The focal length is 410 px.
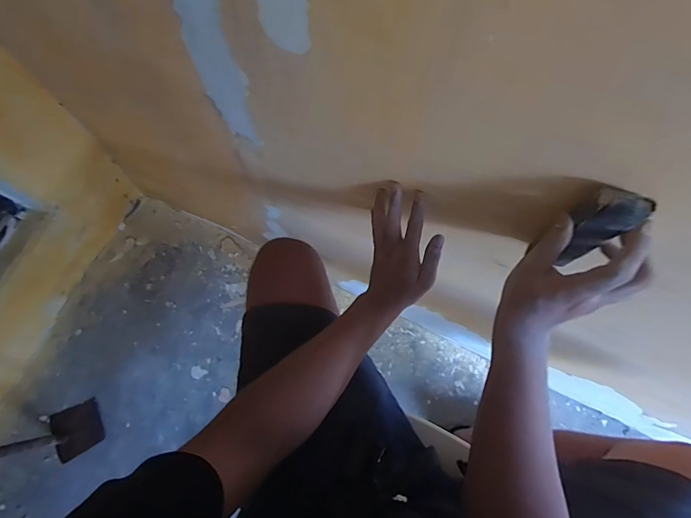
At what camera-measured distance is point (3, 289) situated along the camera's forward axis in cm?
87.9

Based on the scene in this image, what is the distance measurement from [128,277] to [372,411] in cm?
90.7

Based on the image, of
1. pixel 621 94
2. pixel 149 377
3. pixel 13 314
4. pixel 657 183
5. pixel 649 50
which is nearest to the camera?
pixel 649 50

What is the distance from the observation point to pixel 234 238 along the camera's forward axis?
117.5cm

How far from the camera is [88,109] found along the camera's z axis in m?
0.85

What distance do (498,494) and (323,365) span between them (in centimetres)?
21.6

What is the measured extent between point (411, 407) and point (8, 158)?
1.09 metres

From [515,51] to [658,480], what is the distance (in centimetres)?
58.9

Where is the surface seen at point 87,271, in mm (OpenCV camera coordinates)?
(-745, 37, 1124)

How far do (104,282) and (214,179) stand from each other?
50.9 centimetres

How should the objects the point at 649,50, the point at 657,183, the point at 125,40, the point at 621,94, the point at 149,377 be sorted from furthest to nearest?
the point at 149,377
the point at 125,40
the point at 657,183
the point at 621,94
the point at 649,50

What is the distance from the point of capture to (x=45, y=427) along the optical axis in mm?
990

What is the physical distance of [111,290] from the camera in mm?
1121

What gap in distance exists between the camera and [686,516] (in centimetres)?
51.1

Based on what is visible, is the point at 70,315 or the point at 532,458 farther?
the point at 70,315

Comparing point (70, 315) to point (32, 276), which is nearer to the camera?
point (32, 276)

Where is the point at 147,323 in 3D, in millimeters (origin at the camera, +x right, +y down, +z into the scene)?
(-561, 184, 1111)

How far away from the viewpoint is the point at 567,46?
25.6 centimetres

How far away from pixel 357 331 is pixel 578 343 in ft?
1.31

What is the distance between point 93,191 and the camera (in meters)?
0.99

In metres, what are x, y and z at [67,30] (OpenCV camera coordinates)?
(-0.515, -0.422, 0.719)

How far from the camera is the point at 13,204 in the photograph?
0.85 metres

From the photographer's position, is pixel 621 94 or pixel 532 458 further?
pixel 532 458
